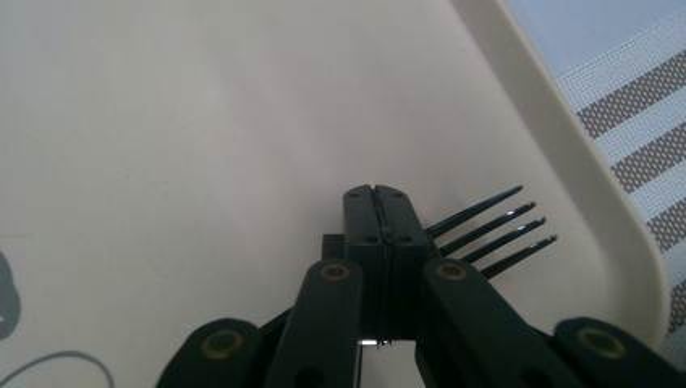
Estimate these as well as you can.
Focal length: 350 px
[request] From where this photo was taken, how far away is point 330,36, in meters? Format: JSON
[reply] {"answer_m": 0.125}
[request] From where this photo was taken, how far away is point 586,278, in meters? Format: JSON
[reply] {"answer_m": 0.119}
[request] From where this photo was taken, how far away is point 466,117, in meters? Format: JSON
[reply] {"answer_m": 0.125}
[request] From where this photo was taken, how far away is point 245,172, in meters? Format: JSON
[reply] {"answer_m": 0.116}
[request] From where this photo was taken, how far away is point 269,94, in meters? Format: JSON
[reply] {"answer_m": 0.120}
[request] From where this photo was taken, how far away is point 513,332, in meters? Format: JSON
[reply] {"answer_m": 0.053}
